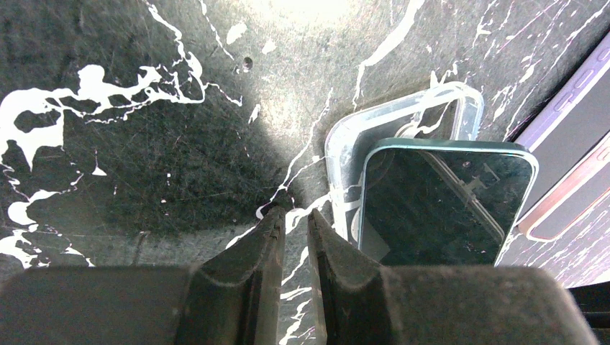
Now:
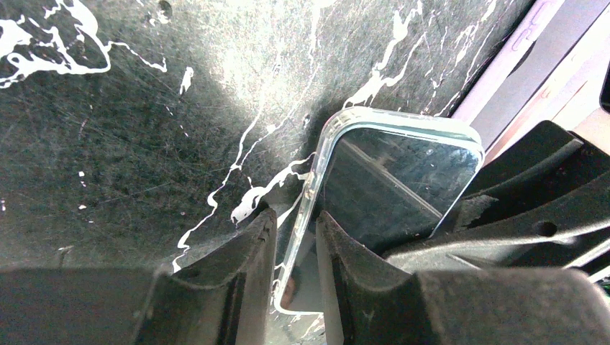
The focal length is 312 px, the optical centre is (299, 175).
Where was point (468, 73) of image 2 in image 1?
[508, 129]
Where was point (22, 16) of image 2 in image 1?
[159, 65]
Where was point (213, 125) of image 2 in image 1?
[269, 150]
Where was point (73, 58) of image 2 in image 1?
[182, 92]
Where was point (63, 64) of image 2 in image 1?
[175, 96]
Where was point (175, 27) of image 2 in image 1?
[253, 75]
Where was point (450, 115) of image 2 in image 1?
hidden
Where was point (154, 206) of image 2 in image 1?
[214, 210]
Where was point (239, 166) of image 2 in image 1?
[286, 187]
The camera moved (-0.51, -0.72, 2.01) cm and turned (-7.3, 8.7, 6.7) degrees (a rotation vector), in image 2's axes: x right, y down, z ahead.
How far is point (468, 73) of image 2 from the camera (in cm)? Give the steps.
Match in image 1: (508, 129)
Lens distortion: small
Without the rotation = (508, 129) rotated by (7.3, -8.7, -6.7) degrees = (442, 73)
Disparity in x = 442 - 468 = -26 px
Pixels from centre = 442 - 299 = 143 px
Depth = (focal length * move right - pixels from centre * move ahead) / disparity = (312 * (-0.51) - 143 * 2.01) / (-26) = (-159.12 - 287.43) / (-26) = -446.55 / (-26) = 17.2 cm
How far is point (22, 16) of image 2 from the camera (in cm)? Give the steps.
Match in image 1: (159, 65)
Lens distortion: small
Without the rotation = (159, 65) rotated by (7.3, -8.7, -6.7) degrees = (71, 28)
Disparity in x = 71 - 22 = 49 px
Pixels from centre = 71 - 299 = -228 px
Depth = (focal length * move right - pixels from centre * move ahead) / disparity = (312 * (-0.51) - (-228) * 2.01) / 49 = (-159.12 - (-458.28)) / 49 = 299.16 / 49 = 6.1 cm
